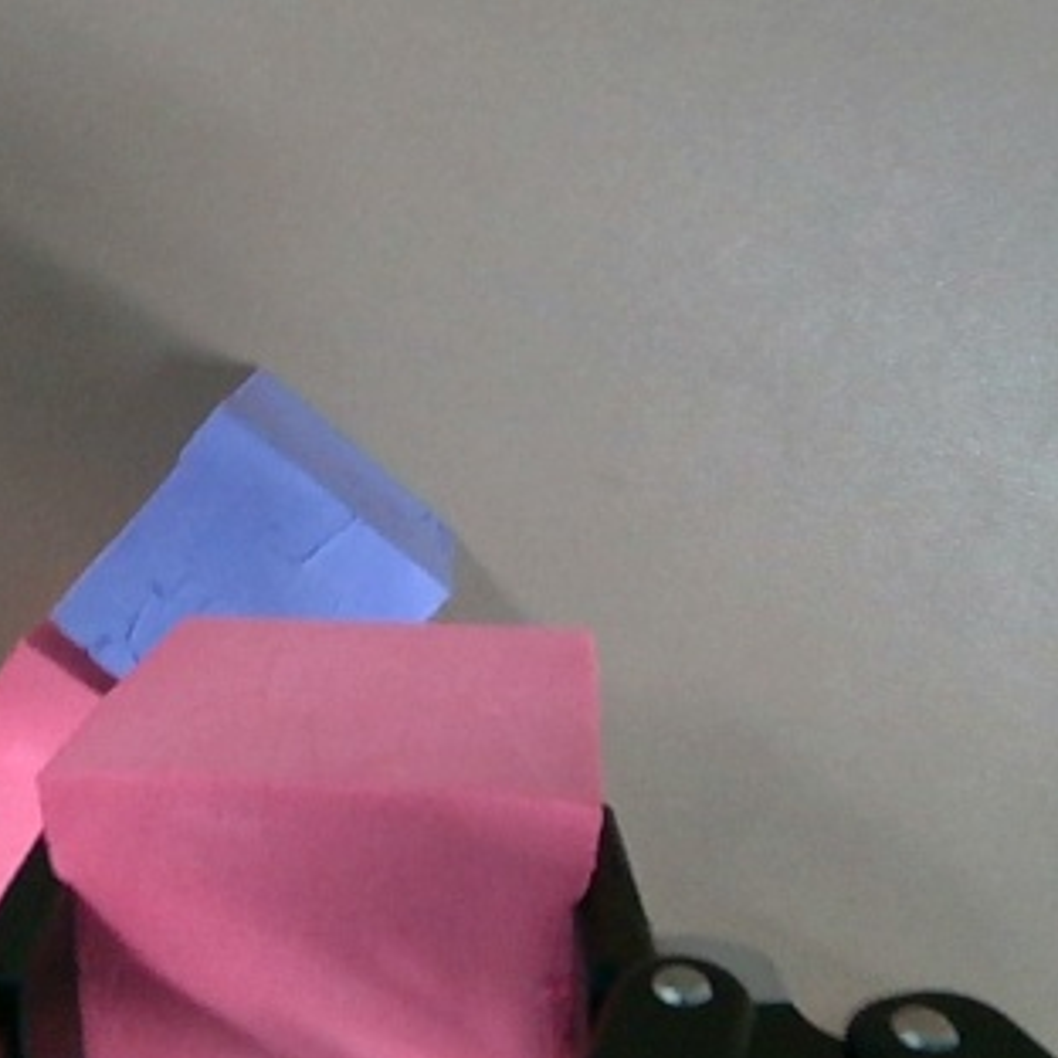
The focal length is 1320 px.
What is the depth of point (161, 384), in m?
0.326
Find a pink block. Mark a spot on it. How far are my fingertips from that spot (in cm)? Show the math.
Where the fingertips would meet: at (331, 859), depth: about 16.4 cm
Pink block: at (323, 832), depth: about 13.4 cm
Forward = object depth - fingertip depth = 13.4 - 16.4 = -3.0 cm
Right of the fingertips: about 0.1 cm
Down from the fingertips: about -1.4 cm
Total distance = sqrt(forward^2 + right^2 + down^2) = sqrt((-3.0)^2 + 0.1^2 + (-1.4)^2) = 3.3 cm
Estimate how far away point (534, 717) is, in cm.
15.0
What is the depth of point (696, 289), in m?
0.317
